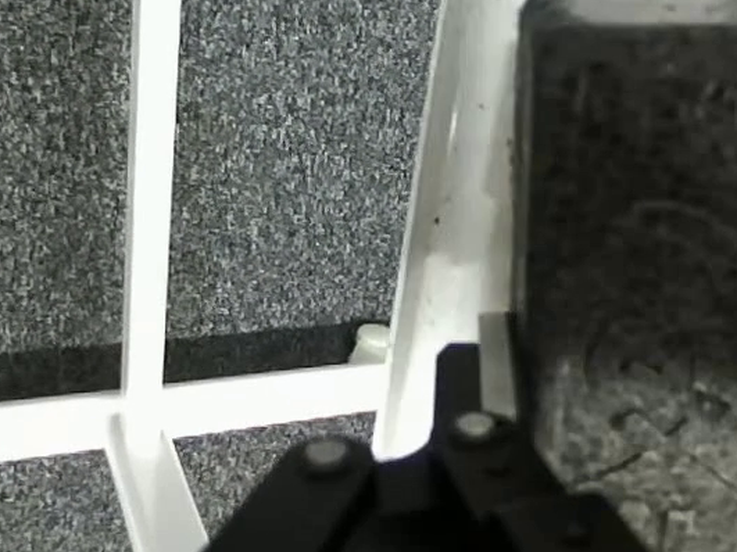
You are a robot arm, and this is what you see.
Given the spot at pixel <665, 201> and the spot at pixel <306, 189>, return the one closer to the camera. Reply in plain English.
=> The closer one is the spot at pixel <665, 201>.
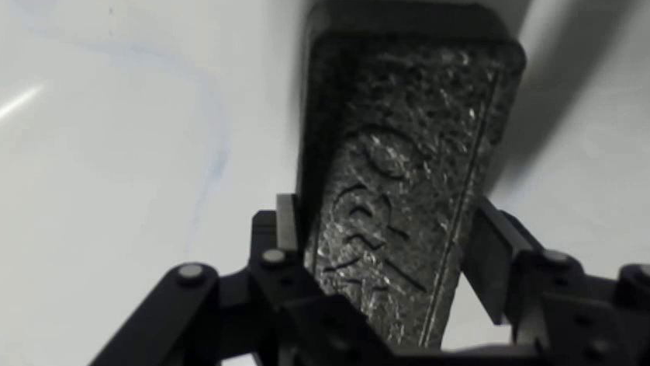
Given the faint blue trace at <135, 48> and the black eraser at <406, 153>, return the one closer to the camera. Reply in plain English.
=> The closer one is the black eraser.
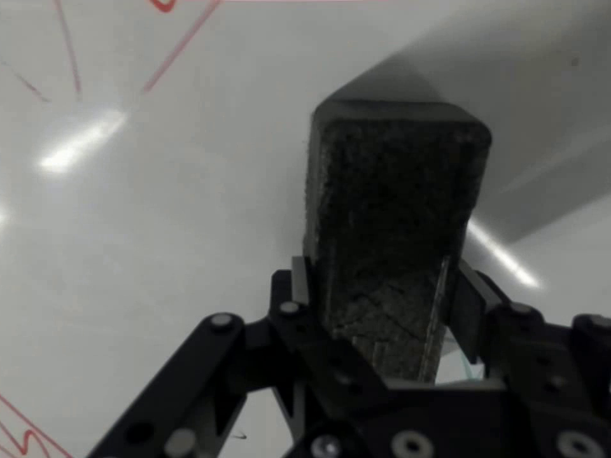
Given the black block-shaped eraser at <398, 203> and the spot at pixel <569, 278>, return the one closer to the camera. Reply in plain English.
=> The closer one is the black block-shaped eraser at <398, 203>.
